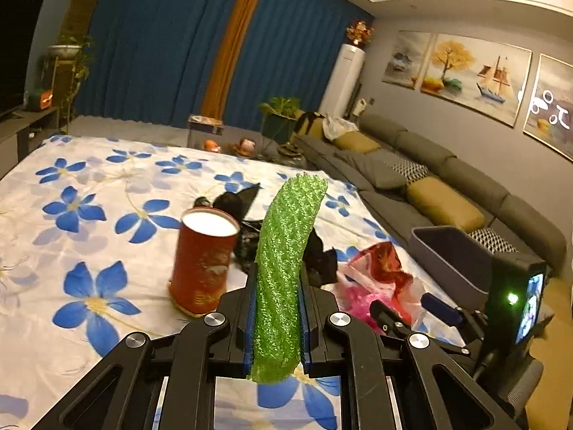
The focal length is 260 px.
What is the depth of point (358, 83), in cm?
327.1
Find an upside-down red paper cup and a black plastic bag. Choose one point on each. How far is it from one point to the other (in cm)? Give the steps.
Upside-down red paper cup: at (202, 264), depth ≈ 20.6 cm
Black plastic bag: at (238, 209), depth ≈ 27.1 cm
Gap across the image ≈ 5.0 cm
Depth gap = 27.1 - 20.6 = 6.5 cm
Straight-line distance = sqrt(gap across the image^2 + depth gap^2) = sqrt(5.0^2 + 6.5^2) = 8.2 cm
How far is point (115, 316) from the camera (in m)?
0.19
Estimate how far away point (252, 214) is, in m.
0.43
